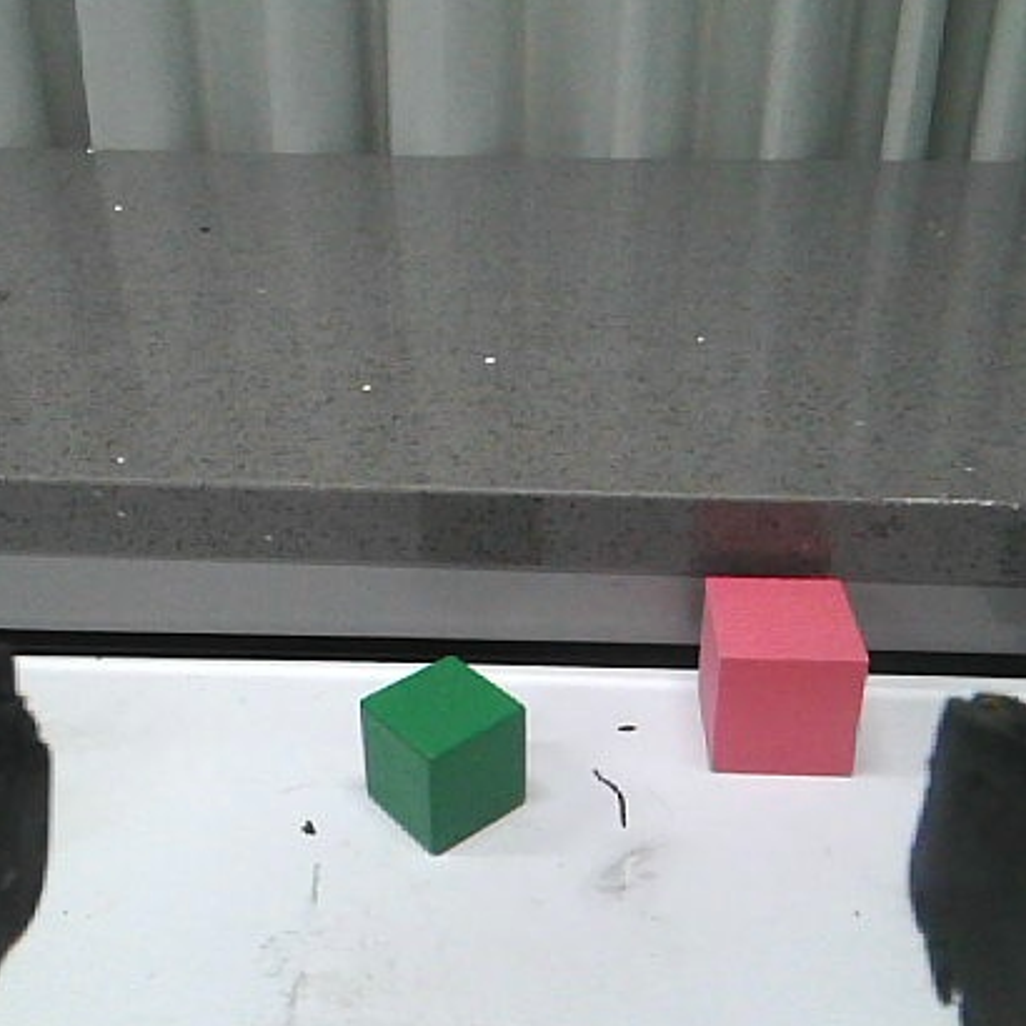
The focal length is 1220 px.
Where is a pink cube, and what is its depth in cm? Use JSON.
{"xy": [779, 636], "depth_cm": 50.3}
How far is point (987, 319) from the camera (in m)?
0.727
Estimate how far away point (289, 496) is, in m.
0.552
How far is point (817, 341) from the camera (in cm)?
69.7
